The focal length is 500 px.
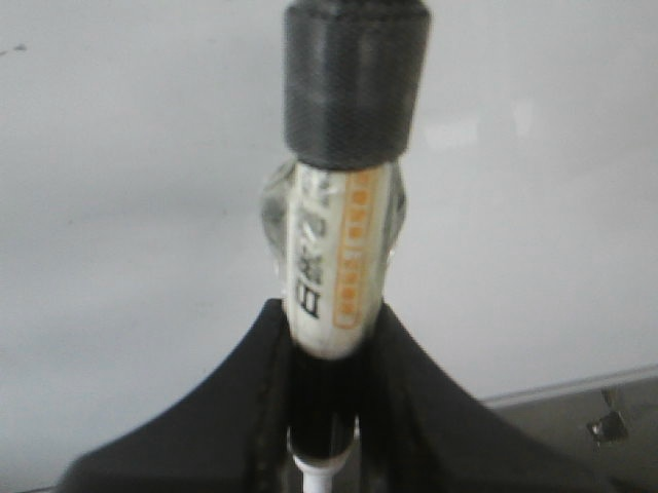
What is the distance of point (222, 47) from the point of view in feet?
0.454

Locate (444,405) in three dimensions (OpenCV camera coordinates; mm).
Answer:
(18, 28, 78)

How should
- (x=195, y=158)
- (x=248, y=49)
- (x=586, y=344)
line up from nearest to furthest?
(x=248, y=49) < (x=195, y=158) < (x=586, y=344)

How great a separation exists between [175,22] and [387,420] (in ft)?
0.359

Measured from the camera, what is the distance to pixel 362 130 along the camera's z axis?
71mm

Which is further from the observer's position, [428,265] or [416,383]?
[428,265]

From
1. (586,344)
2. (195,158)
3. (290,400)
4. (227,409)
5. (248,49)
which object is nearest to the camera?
(227,409)

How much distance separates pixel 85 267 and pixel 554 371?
0.903 feet

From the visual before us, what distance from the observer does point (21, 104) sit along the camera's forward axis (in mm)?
142

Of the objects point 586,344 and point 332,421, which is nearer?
point 332,421

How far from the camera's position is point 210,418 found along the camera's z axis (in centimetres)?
7.0

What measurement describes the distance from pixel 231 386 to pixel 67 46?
0.340 feet

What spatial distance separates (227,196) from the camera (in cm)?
17.6

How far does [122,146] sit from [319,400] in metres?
0.101

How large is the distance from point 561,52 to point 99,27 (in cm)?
13.2

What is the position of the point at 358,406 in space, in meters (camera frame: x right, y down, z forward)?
(0.006, 0.039, 0.109)

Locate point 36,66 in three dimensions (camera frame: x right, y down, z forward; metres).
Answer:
(-0.078, -0.042, 0.135)

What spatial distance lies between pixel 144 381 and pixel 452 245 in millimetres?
166

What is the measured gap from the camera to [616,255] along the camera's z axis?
23.5cm

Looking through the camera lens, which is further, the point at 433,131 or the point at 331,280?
the point at 433,131

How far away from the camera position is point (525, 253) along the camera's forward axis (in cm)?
22.5

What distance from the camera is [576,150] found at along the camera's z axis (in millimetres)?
184

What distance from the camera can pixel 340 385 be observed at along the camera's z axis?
0.103 metres
